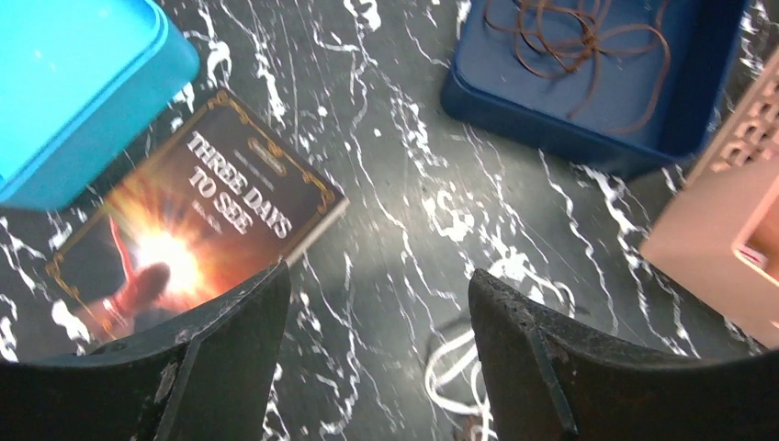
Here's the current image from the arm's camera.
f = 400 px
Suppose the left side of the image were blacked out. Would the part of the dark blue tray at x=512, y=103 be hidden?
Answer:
no
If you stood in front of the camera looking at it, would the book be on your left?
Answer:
no
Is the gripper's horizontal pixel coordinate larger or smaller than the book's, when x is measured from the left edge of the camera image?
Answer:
larger
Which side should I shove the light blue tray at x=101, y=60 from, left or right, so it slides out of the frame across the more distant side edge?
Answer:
left
